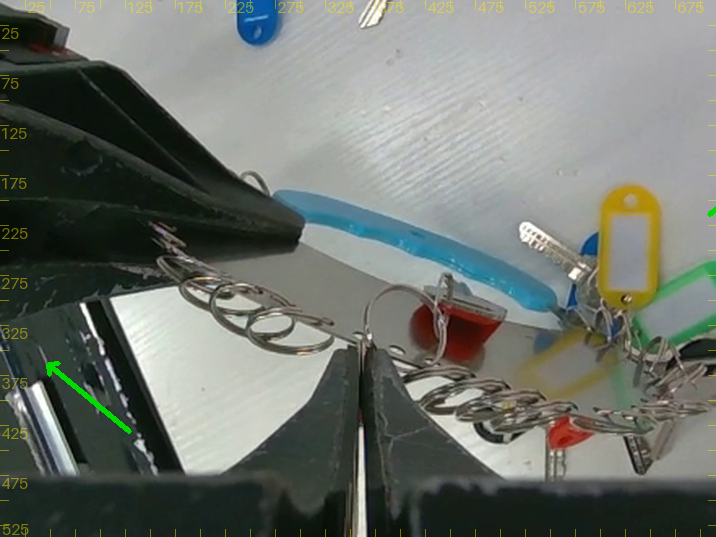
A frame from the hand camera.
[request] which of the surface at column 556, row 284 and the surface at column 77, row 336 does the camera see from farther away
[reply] Of the surface at column 556, row 284 and the surface at column 77, row 336, the camera is farther from the surface at column 77, row 336.
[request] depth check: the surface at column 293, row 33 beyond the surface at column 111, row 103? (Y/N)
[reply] Y.
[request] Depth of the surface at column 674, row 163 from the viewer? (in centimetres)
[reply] Seen from the camera, the surface at column 674, row 163 lies at a depth of 24 centimeters.
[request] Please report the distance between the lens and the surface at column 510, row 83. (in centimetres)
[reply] The distance from the camera to the surface at column 510, row 83 is 26 centimeters.
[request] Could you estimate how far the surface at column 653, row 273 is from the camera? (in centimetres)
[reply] The depth of the surface at column 653, row 273 is 24 centimeters.
